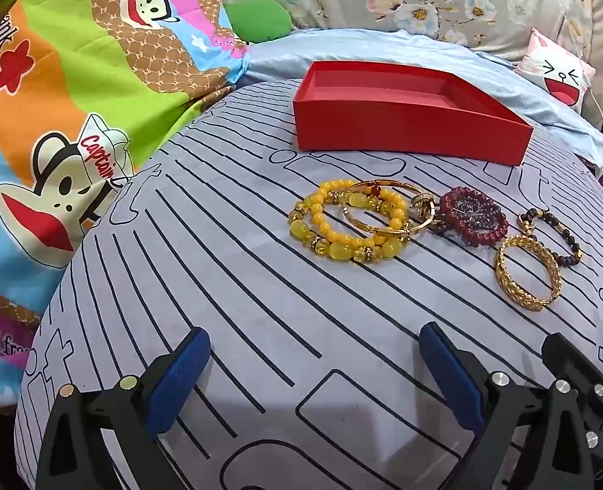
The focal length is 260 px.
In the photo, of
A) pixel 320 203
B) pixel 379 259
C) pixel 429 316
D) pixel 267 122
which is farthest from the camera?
pixel 267 122

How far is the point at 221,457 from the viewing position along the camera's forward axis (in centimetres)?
8.1

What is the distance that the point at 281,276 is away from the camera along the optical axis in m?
0.14

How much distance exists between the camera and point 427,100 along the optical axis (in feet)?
1.06

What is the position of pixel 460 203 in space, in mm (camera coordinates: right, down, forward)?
(110, -29, 153)

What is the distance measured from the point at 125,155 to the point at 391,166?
34.1 cm

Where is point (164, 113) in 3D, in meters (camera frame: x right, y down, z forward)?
(-0.212, -0.203, 0.320)

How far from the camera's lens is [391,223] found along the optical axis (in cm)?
15.1

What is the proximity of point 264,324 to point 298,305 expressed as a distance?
20mm

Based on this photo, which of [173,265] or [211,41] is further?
[211,41]

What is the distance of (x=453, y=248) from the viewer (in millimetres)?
144

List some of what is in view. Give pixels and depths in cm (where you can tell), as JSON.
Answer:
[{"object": "thin gold bangle", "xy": [386, 226]}, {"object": "dark red bead bracelet", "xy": [474, 219]}, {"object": "bright cartoon quilt", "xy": [59, 125]}, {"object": "open gold cuff", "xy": [527, 272], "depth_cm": 12.4}, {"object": "empty red box", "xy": [409, 125], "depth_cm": 19.1}]

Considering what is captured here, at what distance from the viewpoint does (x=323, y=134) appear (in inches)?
8.28

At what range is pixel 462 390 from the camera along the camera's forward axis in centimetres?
6.4

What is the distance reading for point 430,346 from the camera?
0.10 m

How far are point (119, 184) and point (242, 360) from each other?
31.6 centimetres

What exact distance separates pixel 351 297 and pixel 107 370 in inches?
5.97

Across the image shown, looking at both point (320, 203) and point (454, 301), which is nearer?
point (454, 301)
